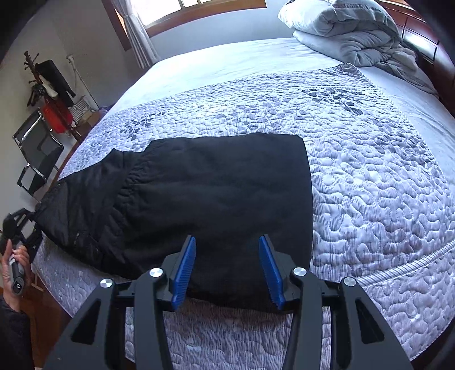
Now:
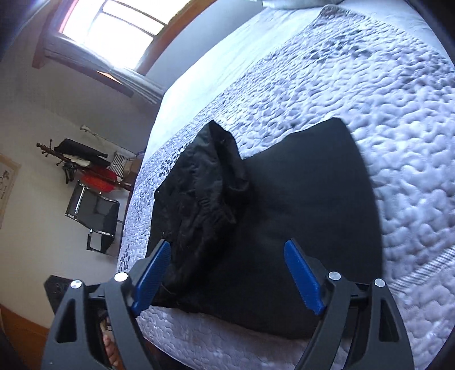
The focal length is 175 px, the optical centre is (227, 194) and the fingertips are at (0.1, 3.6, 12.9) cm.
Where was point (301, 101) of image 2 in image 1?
[285, 120]
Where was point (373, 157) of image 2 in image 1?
[332, 181]
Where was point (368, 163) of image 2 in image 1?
[327, 183]
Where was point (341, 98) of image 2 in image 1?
[321, 132]
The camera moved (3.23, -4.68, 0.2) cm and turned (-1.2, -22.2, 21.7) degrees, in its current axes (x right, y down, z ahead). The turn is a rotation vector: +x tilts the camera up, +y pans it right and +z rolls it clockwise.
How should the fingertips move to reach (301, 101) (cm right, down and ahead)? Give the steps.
Same point in image 1: (285, 120)
Lens distortion: too large to triangulate
Depth by eye ≈ 25.4 cm
Right of the camera ≈ 12.9 cm
Down from the camera ≈ -16.0 cm
From the fingertips = (right, down, depth) - fingertips = (12.9, -16.0, 25.4) - (0.1, 3.6, 12.9) = (12.8, -19.6, 12.5) cm
Between the fingers? no
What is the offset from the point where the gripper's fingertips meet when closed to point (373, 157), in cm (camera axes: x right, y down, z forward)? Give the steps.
Same point in image 1: (332, 181)
Lens distortion: too large to triangulate
Depth by eye ≈ 14.2 cm
Right of the camera ≈ 16.5 cm
Down from the camera ≈ -4.1 cm
From the fingertips = (right, down, depth) - fingertips = (16.5, -4.1, 14.2) - (0.1, 3.6, 12.9) = (16.4, -7.7, 1.3) cm
Between the fingers? no
